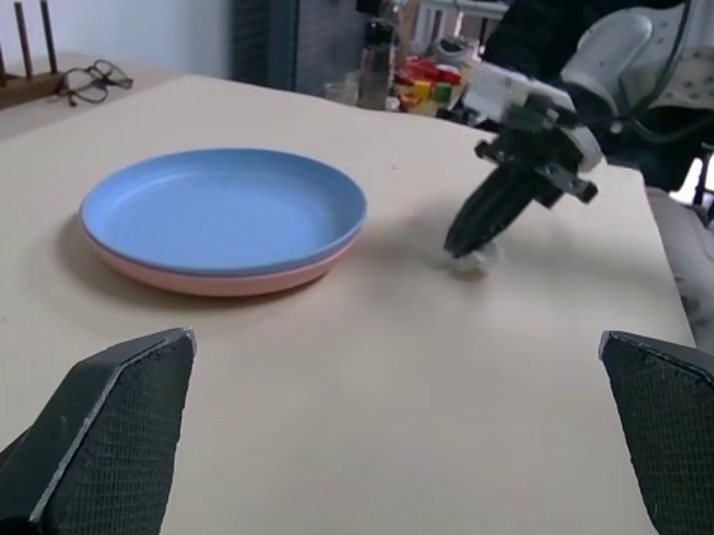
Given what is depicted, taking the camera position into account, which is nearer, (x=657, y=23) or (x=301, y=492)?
(x=301, y=492)

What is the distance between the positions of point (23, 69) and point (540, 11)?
834 millimetres

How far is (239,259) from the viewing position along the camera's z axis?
38.7 centimetres

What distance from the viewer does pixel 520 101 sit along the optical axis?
365 mm

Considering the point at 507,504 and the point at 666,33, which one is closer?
the point at 507,504

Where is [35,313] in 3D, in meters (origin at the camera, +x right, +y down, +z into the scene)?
(-0.180, 0.026, 0.322)

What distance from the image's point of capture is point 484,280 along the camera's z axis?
1.354ft

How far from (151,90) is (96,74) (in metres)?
0.099

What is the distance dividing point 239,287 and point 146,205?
143 mm

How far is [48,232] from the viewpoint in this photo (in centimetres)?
40.3

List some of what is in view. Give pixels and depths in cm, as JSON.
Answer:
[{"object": "salmon pink plate", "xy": [215, 281], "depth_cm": 33.2}]

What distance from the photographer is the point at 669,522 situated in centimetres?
8.0

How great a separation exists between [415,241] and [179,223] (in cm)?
17.6

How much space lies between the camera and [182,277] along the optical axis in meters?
0.331

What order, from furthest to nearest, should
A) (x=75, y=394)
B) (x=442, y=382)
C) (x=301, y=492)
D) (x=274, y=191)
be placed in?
(x=274, y=191)
(x=442, y=382)
(x=301, y=492)
(x=75, y=394)

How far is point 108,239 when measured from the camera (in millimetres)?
379

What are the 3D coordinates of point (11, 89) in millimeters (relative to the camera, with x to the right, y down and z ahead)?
(-391, -202, 656)

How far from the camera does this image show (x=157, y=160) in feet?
1.536
